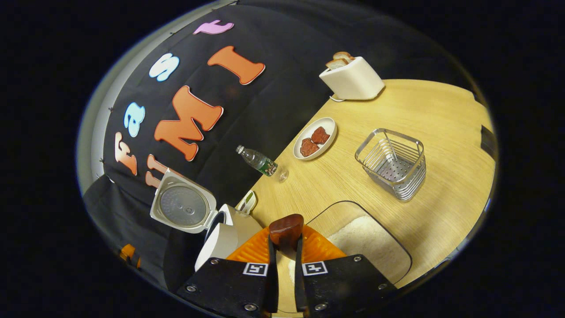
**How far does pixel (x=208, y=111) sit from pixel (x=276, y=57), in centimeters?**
45.6 cm.

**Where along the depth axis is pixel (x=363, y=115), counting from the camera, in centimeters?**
39.1 cm.

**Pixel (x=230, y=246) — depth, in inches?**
8.9 in.

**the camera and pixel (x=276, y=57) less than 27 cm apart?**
No.

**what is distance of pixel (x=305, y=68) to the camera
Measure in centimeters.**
56.0 cm.

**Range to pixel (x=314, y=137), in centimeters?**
52.5 cm.

